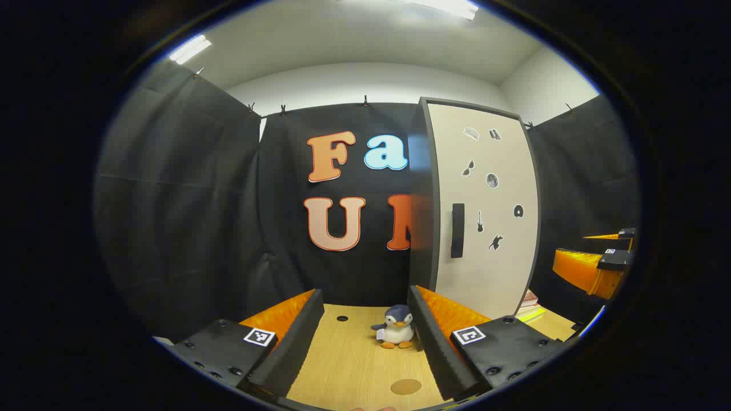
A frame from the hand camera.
<question>Is a small toy penguin in the frame? Return JSON.</question>
<answer>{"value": true}</answer>
